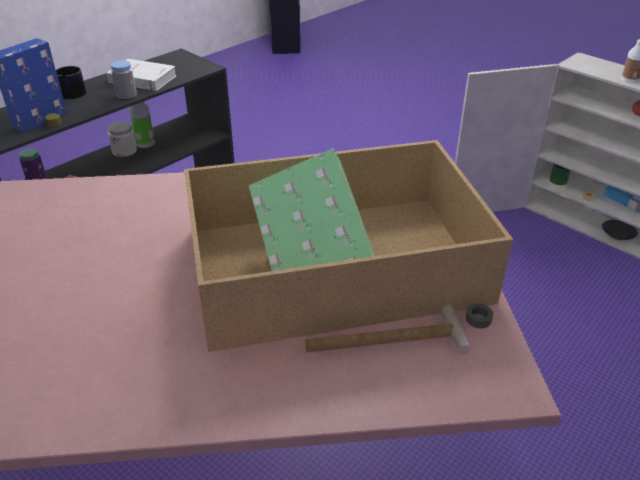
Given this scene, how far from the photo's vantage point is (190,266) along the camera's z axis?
1448mm

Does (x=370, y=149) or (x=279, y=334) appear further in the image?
(x=370, y=149)

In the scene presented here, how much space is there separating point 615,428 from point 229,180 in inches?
56.91

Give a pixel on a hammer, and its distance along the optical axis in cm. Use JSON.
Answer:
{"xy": [398, 335], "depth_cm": 125.1}

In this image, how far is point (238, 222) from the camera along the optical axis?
5.117ft

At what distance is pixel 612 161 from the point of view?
277.0 centimetres

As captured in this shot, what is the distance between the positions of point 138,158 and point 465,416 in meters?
1.577

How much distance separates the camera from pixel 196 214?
151.9cm

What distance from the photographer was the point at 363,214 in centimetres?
160.3

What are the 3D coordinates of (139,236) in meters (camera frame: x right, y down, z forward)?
(-0.426, -0.008, 1.535)

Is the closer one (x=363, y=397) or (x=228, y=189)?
(x=363, y=397)

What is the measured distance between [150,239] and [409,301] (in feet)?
2.080

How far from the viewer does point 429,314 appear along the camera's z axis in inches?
52.15

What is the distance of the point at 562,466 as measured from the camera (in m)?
1.922

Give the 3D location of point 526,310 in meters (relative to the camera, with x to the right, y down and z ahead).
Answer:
(0.776, 0.265, 2.447)

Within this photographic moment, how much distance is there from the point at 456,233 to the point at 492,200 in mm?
1494

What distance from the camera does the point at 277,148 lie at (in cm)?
341.2

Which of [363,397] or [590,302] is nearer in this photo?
[363,397]
